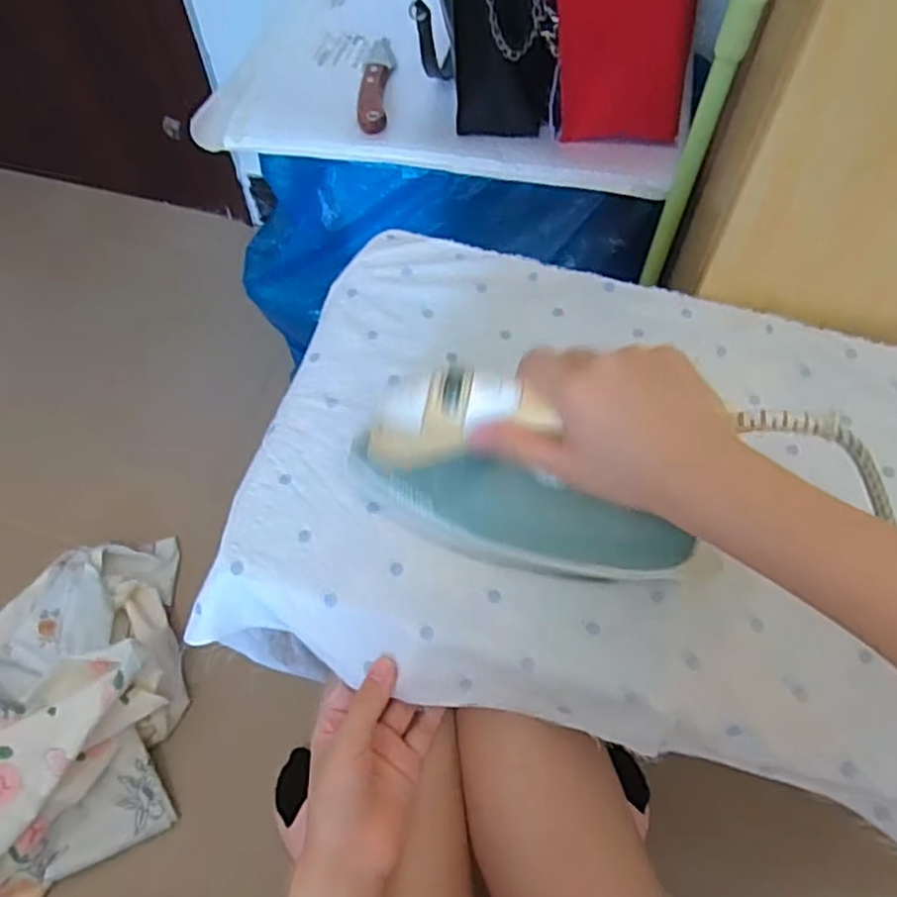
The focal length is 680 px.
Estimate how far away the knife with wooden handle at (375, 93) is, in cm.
74.4
